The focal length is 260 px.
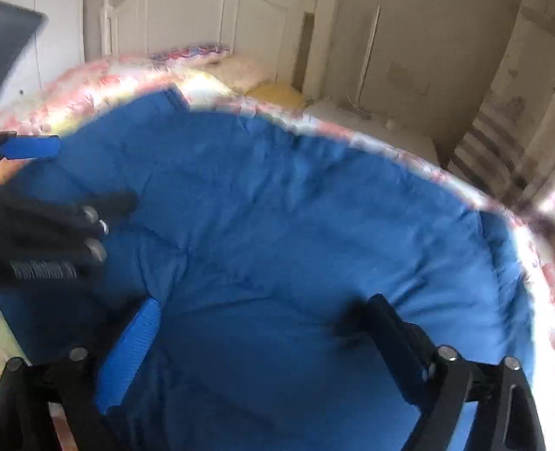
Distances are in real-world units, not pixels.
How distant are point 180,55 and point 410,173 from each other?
0.946 metres

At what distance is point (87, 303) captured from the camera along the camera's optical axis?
10.9 centimetres

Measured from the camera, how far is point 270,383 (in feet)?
0.335

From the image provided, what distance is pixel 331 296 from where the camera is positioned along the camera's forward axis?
0.437ft

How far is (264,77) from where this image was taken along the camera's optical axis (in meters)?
0.992

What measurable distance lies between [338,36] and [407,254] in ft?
3.445

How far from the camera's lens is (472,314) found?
5.02 inches

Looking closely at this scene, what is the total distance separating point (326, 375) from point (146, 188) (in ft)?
0.551

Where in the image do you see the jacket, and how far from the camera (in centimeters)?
(286, 201), 18.1 centimeters

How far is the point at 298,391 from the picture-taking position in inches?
3.95

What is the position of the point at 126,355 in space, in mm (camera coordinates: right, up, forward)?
(-51, -45, 72)

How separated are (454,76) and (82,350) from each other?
1.196m

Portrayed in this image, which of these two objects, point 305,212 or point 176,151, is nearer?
point 305,212

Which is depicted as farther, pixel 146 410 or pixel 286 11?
pixel 286 11

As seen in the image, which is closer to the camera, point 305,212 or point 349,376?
point 349,376

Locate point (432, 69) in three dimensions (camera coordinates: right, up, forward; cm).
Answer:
(61.0, 60.3, 77.7)

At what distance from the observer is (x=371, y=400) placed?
0.319 ft

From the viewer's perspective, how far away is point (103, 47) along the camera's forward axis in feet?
4.065
